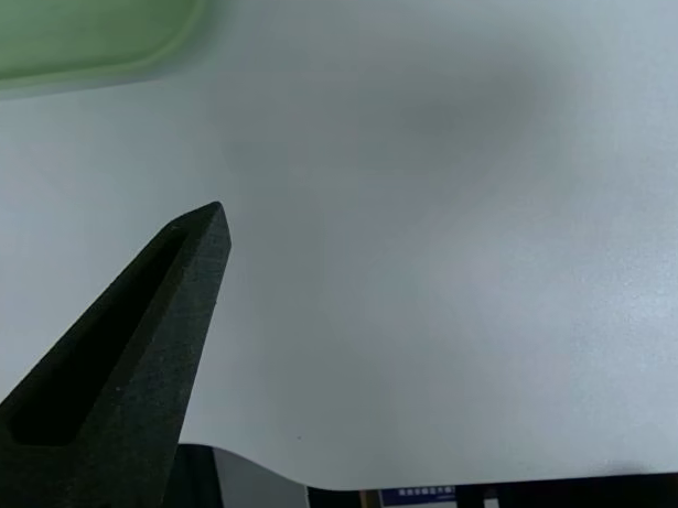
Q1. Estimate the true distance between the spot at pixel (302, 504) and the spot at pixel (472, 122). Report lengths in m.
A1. about 0.251 m

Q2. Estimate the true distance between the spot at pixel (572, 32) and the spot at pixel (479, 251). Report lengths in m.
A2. about 0.081 m

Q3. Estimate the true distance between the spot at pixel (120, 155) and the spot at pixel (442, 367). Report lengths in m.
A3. about 0.142 m

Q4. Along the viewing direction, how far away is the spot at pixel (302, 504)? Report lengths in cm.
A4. about 40.1 cm

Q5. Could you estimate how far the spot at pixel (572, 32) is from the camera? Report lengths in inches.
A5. about 9.0 in

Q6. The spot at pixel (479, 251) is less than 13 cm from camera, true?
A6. no

